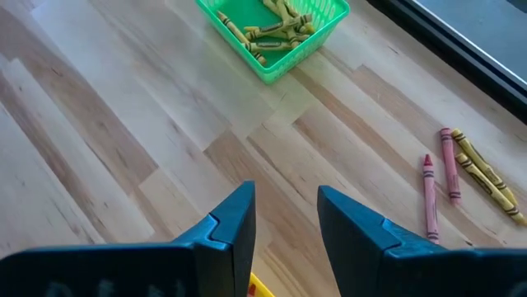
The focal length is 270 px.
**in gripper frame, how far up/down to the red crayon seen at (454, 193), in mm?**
80 mm down

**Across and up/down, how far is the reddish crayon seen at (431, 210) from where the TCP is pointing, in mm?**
151 mm to the right, 95 mm down

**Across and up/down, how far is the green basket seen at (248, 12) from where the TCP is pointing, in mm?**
36 mm to the left, 97 mm up

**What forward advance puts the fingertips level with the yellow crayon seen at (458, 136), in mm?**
173 mm

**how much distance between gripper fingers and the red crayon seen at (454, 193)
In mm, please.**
239 mm

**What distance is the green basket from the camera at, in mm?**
329 mm

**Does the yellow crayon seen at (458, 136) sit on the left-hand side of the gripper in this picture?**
no

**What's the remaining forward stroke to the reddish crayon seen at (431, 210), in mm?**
130 mm

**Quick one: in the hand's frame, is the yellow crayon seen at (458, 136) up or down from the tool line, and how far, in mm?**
31 mm down

